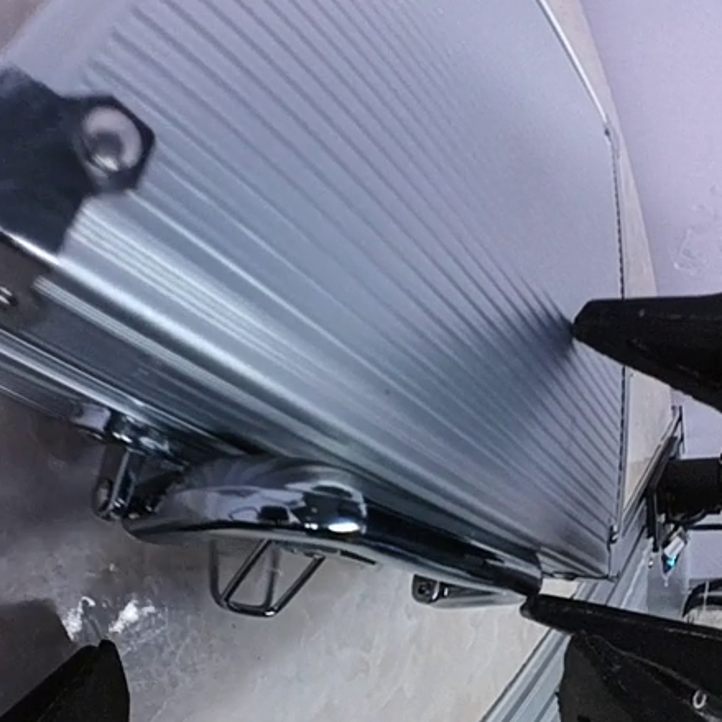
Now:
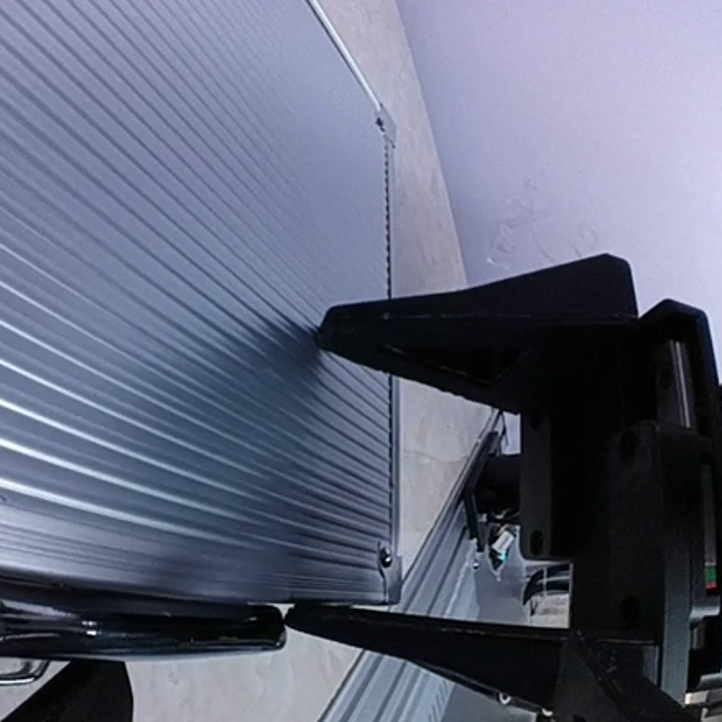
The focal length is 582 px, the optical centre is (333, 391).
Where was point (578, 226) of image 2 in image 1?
out of view
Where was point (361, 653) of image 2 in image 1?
[551, 627]
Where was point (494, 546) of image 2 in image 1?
[665, 550]
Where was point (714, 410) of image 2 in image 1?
out of view
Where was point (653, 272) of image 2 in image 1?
out of view
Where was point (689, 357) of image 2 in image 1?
out of view
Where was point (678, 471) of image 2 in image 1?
out of view
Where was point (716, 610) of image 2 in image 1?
out of view
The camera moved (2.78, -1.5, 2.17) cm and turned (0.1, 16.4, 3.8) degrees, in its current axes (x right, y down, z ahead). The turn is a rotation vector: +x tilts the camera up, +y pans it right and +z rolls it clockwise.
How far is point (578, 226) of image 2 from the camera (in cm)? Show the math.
In image 1: out of view, so can't triangulate
Estimated depth ≈ 71.2 cm
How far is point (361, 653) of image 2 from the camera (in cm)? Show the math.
In image 1: (551, 627)
Lens distortion: too large to triangulate
Estimated depth ≈ 29.0 cm
